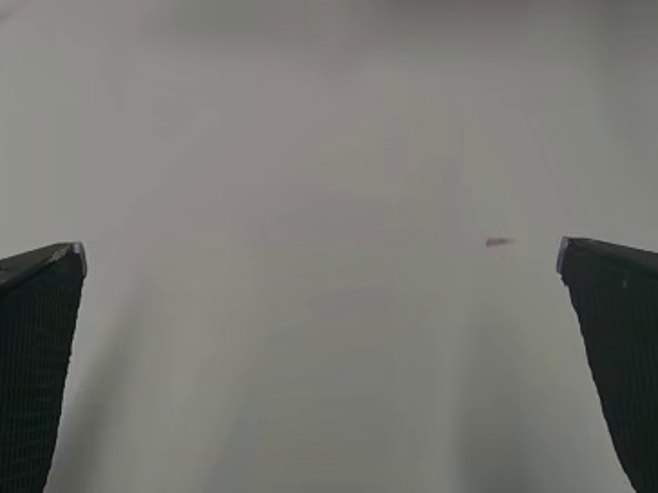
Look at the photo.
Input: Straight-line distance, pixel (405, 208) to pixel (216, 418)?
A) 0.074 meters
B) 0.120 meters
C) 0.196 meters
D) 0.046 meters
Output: A
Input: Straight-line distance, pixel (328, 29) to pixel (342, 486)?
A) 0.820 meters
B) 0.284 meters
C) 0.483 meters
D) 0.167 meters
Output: D
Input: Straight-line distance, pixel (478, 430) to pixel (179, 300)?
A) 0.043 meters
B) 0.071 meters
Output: B
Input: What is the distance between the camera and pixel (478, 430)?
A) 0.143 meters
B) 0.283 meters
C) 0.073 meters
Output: A
